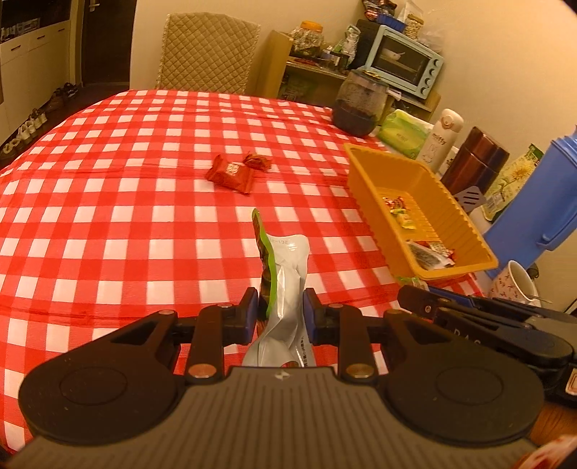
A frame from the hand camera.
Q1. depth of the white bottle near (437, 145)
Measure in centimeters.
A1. around 54.9cm

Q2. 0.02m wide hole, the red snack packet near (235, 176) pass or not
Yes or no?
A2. no

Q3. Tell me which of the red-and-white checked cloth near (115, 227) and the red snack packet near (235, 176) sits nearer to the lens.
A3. the red-and-white checked cloth

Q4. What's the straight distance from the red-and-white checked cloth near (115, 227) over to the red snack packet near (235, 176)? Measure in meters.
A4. around 0.177m

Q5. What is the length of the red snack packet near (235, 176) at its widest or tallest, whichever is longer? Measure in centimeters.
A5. around 6.3cm

